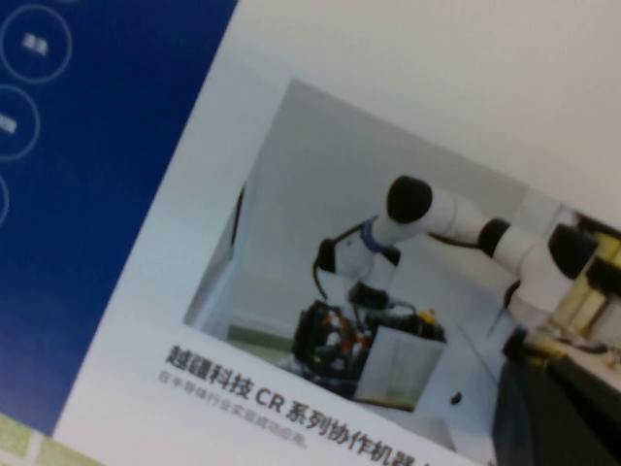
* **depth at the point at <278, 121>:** 125 mm
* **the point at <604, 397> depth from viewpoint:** 98 mm
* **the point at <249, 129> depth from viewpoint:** 125 mm
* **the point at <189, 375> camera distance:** 130 mm
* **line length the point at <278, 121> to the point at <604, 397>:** 80 mm
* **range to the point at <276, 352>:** 128 mm
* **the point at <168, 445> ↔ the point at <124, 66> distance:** 83 mm
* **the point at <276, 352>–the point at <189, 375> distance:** 20 mm
